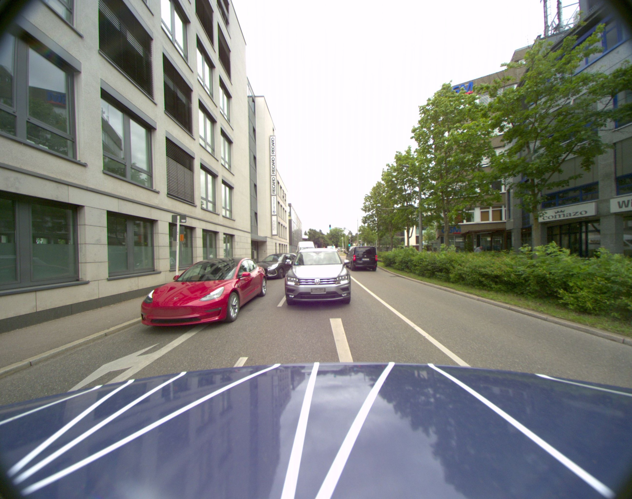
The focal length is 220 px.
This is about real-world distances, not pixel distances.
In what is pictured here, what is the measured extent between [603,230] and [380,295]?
45.3 feet

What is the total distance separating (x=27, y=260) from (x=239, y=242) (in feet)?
41.2

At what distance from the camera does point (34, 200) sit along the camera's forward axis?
4826mm

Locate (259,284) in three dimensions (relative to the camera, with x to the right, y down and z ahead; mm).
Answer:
(-1926, 1100, 7452)

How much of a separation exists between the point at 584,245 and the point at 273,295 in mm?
20694

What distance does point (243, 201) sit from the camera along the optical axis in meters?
18.7

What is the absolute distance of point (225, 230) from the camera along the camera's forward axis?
14.8 meters

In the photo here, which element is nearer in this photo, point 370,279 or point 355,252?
point 370,279

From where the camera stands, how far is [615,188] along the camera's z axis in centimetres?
1143

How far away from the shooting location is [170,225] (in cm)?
891

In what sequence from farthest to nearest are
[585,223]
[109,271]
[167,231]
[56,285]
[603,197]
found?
[585,223] → [603,197] → [167,231] → [109,271] → [56,285]

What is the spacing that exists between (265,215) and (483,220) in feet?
85.6

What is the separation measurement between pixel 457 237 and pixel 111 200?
31.3 metres

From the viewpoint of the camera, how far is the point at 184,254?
10551mm

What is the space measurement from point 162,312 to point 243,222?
15.0m

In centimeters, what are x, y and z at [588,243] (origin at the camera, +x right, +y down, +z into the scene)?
(1812, -57, 1484)

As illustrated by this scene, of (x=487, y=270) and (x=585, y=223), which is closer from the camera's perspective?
(x=487, y=270)

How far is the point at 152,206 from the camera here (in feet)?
27.2

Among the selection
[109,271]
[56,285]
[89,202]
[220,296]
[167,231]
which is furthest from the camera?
[167,231]

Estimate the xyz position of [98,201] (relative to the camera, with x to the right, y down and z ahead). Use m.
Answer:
(-6.15, -1.41, 6.25)

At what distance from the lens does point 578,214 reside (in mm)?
12846

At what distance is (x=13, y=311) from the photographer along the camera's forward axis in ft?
14.6

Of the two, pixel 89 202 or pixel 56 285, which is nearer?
pixel 56 285
